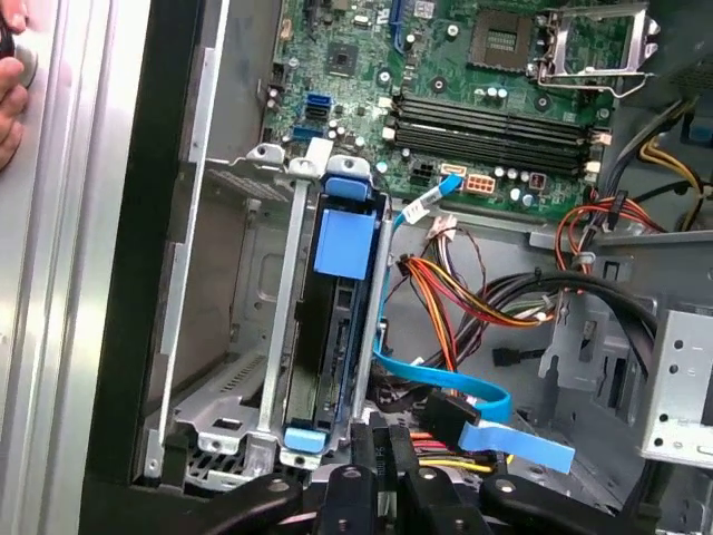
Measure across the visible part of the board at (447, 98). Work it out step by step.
True span ≈ 23.4 cm
Opposite edges: (280, 81), (610, 116)
Apparent span = √((610 - 280)² + (116 - 81)²) = 332 px
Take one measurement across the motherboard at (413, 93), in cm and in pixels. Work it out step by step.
True span ≈ 23.9 cm
Opposite edges: (272, 77), (610, 117)
Apparent span = √((610 - 272)² + (117 - 77)²) = 340 px
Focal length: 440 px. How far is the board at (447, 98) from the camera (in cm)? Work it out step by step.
Distance = focal length × true span / apparent span = 440 × 23.4 / 332 = 31.0 cm
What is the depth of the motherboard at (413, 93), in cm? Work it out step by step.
Distance = focal length × true span / apparent span = 440 × 23.9 / 340 = 30.9 cm
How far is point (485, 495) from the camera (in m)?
0.103
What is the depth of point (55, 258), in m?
0.345
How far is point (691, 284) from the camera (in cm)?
20.8
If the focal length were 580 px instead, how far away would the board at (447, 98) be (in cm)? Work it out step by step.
Distance = focal length × true span / apparent span = 580 × 23.4 / 332 = 40.9 cm
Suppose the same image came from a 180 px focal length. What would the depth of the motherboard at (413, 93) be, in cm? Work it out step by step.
Distance = focal length × true span / apparent span = 180 × 23.9 / 340 = 12.7 cm
